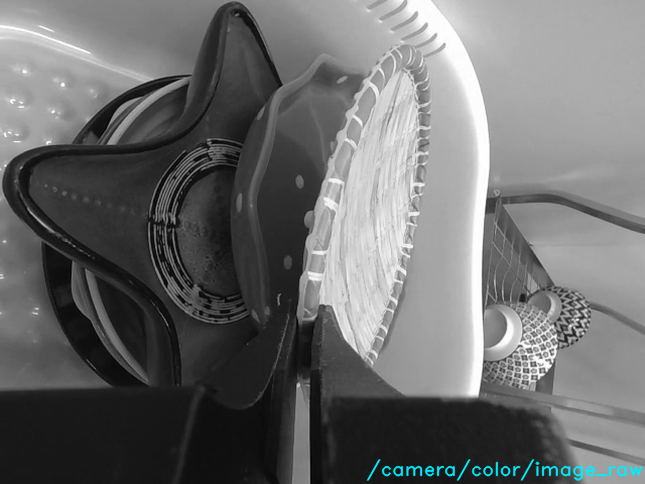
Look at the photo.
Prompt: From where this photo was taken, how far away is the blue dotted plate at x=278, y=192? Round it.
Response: 8 in

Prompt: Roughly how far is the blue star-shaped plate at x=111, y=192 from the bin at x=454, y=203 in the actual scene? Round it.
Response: 9 in

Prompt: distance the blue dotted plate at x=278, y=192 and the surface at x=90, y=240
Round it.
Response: 3 in

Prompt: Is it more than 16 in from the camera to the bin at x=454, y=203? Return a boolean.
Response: false

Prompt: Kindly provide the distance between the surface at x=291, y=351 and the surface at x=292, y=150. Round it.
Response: 5 in

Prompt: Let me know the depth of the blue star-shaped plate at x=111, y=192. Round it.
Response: 6 in

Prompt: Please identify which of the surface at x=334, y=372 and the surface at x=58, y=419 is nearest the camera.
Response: the surface at x=58, y=419

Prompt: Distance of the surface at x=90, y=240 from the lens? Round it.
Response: 6 in

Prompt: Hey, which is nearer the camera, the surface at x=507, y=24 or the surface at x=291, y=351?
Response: the surface at x=291, y=351

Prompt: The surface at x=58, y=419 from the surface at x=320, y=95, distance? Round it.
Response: 8 in

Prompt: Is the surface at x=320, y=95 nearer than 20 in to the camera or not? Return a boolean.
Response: true

